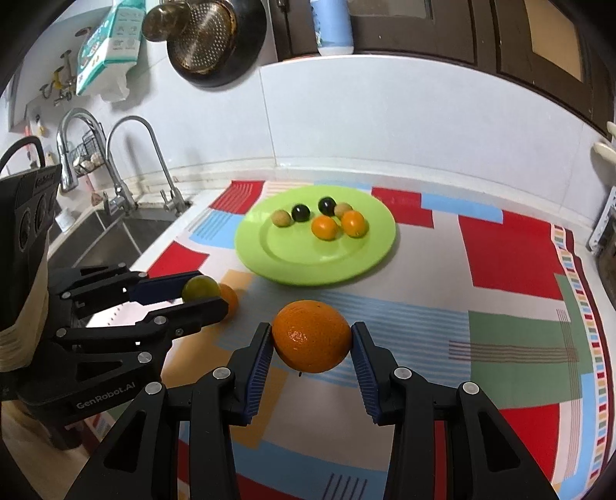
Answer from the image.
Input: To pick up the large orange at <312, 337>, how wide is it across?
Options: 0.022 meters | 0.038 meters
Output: 0.038 meters
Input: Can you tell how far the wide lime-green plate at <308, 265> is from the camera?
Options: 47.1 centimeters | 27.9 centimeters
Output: 27.9 centimeters
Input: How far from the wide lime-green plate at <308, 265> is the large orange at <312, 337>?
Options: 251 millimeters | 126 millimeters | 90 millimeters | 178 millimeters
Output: 178 millimeters
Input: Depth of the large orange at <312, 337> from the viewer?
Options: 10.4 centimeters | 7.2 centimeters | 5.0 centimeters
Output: 10.4 centimeters
